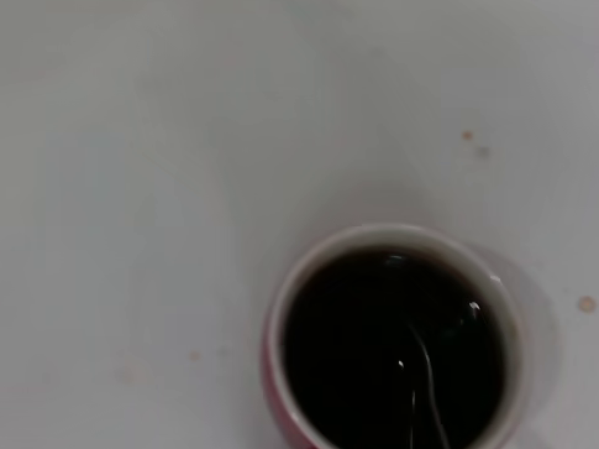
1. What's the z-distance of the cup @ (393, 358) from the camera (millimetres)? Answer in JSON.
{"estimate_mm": 283}
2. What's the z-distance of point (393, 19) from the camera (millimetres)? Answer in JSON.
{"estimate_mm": 351}
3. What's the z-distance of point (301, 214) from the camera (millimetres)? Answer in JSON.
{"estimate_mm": 326}
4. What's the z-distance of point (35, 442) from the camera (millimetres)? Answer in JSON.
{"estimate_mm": 304}
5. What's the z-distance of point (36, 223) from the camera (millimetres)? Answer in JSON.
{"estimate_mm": 330}
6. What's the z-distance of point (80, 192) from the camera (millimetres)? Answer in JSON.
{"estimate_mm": 334}
